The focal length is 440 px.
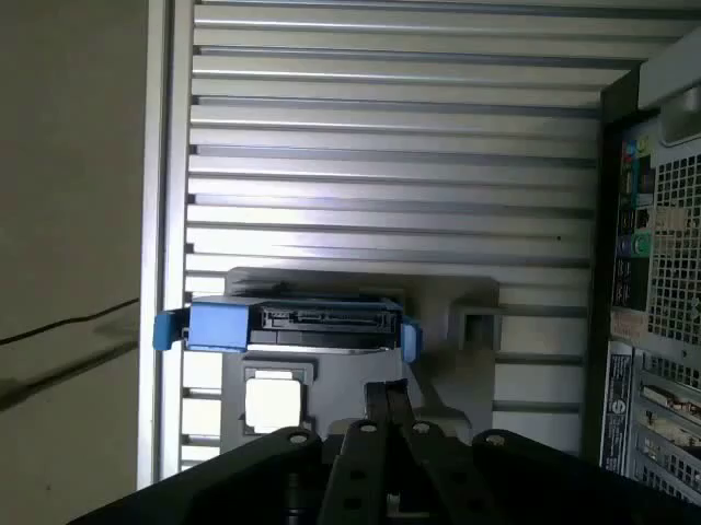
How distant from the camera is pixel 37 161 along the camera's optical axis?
3.818 ft

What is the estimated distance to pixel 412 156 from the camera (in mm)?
344

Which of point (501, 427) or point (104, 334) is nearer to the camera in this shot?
point (501, 427)

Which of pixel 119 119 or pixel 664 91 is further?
pixel 119 119

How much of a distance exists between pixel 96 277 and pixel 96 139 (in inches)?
14.60

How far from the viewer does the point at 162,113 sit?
351mm

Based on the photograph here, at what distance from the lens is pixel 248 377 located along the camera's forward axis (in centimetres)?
33.3

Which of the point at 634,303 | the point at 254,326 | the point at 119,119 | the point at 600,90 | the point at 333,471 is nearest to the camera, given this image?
the point at 333,471

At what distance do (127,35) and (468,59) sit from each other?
115.4 cm

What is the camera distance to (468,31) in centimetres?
34.1

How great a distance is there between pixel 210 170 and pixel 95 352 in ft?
3.412

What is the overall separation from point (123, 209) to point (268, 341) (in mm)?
1129

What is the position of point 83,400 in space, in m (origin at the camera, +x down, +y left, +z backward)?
(0.360, 0.723, -1.166)

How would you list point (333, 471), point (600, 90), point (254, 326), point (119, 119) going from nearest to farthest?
1. point (333, 471)
2. point (254, 326)
3. point (600, 90)
4. point (119, 119)

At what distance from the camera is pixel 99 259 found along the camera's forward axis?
115.7cm

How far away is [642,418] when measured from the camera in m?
0.290

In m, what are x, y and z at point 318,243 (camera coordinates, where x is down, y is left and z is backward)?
(-0.020, 0.025, -0.347)

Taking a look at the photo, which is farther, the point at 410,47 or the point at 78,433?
the point at 78,433

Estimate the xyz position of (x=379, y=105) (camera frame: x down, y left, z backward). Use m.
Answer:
(-0.130, -0.024, -0.344)

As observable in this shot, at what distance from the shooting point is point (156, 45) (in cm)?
34.9

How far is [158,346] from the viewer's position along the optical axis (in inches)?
7.42

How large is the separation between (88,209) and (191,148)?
991 mm

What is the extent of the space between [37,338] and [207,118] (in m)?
1.144
